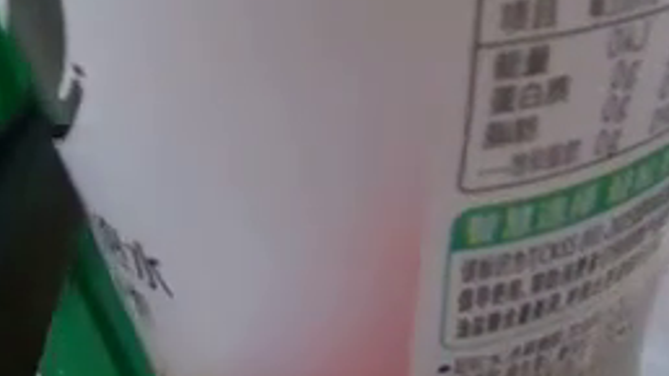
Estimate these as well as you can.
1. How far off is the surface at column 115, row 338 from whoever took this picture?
The surface at column 115, row 338 sits about 5.5 inches away.
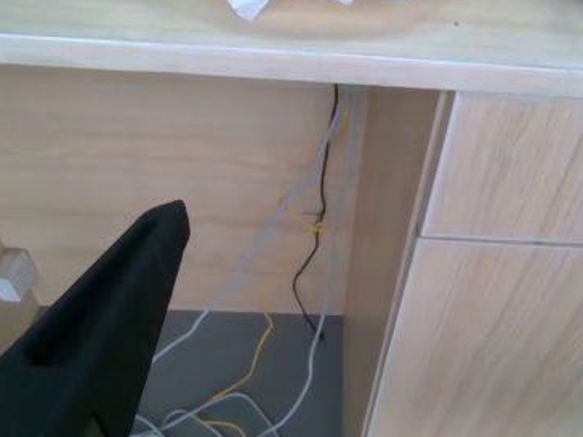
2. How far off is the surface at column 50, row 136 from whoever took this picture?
The surface at column 50, row 136 sits about 38.0 inches away.
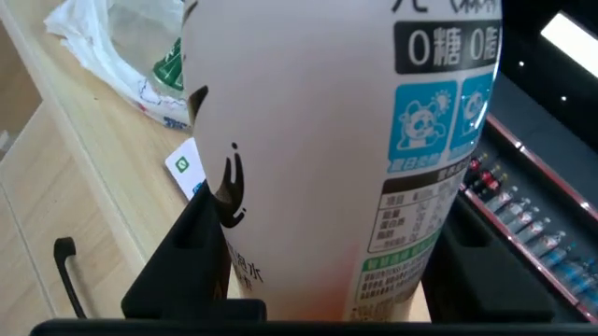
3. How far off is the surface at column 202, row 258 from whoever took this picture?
The surface at column 202, row 258 sits about 3.1 inches away.
